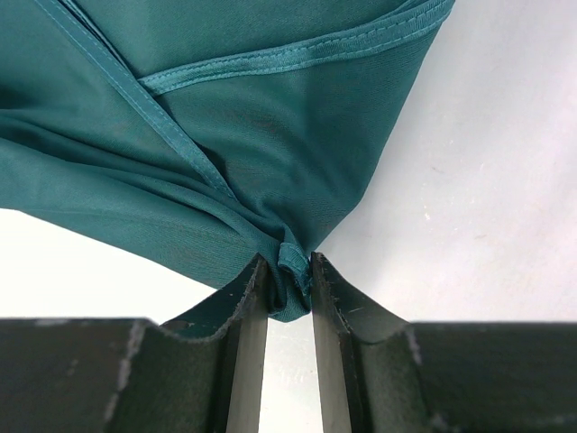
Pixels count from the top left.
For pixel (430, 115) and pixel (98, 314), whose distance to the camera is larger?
pixel (98, 314)
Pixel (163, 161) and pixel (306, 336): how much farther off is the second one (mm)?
29 mm
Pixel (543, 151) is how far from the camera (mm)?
133 mm
